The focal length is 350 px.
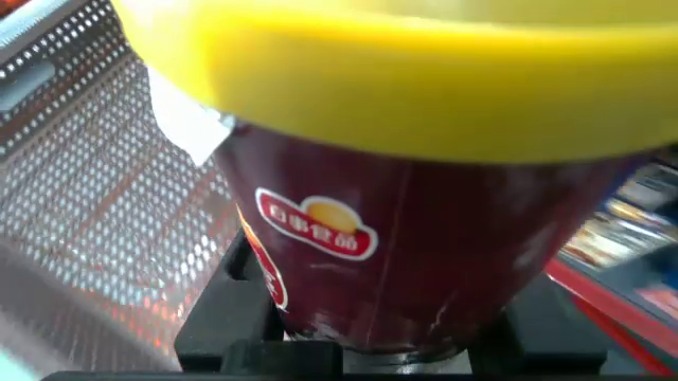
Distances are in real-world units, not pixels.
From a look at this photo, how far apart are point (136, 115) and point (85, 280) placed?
0.643 feet

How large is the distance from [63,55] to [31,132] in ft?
0.313

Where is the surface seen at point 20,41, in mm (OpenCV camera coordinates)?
(-341, -159, 379)

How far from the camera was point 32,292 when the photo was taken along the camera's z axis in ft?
1.077

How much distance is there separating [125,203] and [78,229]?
5.2 centimetres

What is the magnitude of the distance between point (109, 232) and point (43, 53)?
0.214m

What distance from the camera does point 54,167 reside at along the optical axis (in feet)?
1.294

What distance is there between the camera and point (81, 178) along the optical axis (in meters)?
0.393

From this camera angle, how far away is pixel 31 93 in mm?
392

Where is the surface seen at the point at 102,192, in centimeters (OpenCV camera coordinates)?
(-26.3, 0.2, 38.9)

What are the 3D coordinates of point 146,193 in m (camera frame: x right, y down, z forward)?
(-0.215, 0.003, 0.392)

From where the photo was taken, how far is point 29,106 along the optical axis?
393mm

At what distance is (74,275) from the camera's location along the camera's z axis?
1.164ft

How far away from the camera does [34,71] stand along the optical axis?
1.279 ft

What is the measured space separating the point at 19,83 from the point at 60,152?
81mm

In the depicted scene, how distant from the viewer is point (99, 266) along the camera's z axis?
1.182ft

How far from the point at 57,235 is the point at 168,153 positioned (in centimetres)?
14.0

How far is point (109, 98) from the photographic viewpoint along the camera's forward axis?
426mm
